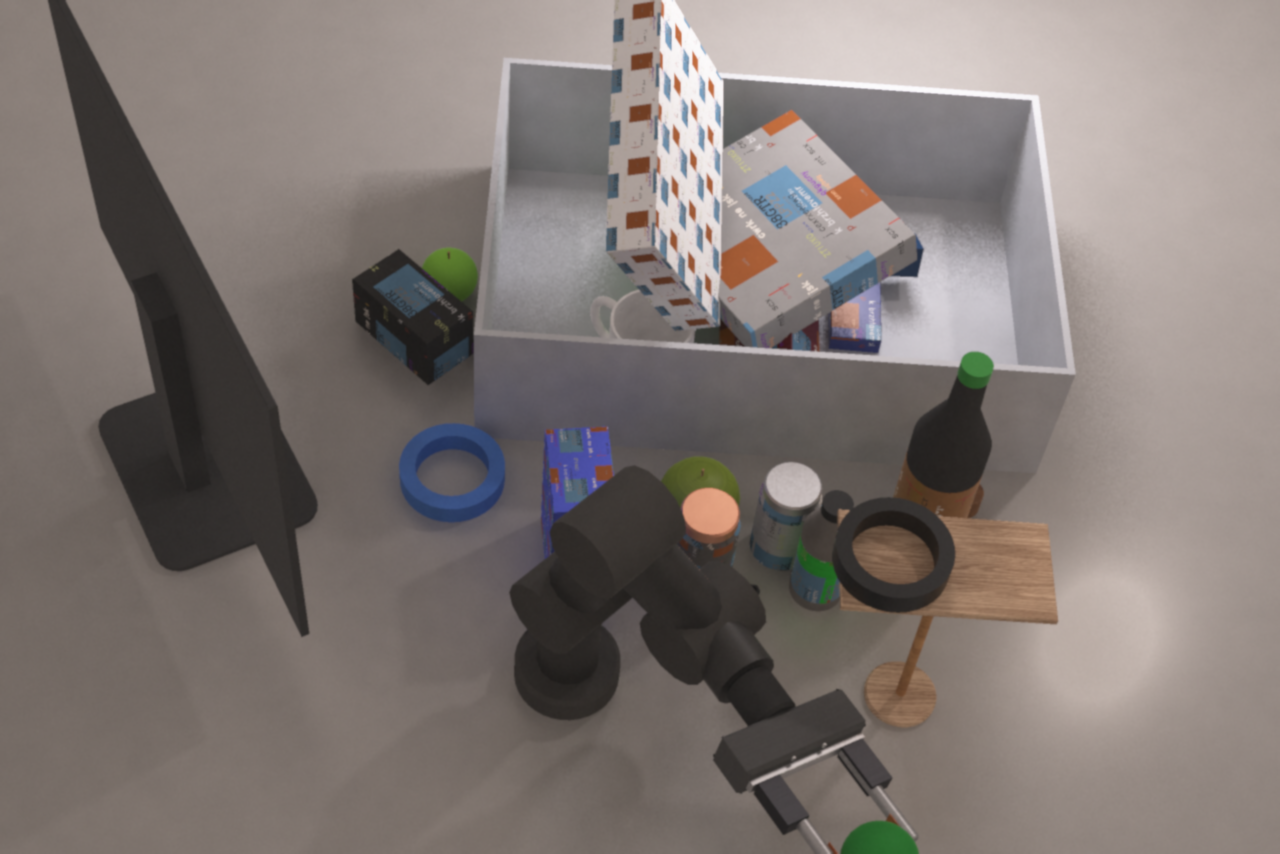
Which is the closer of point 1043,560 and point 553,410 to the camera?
point 1043,560

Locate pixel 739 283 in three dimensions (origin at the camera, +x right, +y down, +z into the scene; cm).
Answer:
(10.4, -15.0, 200.6)

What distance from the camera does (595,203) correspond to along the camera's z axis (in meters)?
2.24

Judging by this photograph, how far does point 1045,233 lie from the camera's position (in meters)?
2.05

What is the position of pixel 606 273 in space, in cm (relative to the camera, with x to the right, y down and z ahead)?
(-3.8, -17.4, 217.4)

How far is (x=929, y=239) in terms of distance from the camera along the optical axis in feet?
7.34

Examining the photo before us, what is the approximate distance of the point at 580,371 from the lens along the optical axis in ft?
6.34

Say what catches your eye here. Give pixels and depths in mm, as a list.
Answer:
- bottle (950, 445): 1799 mm
- jar (783, 513): 1871 mm

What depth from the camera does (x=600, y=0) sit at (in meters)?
2.46

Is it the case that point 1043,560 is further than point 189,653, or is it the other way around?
point 189,653

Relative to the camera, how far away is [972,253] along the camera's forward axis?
87.79 inches

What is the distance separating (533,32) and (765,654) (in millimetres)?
1033

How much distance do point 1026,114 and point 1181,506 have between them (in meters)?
0.48

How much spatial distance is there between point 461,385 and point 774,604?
0.42 m

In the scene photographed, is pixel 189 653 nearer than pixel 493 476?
Yes

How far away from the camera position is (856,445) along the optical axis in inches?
79.49

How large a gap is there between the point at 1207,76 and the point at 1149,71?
0.07 meters

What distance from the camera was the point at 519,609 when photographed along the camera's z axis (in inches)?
68.61
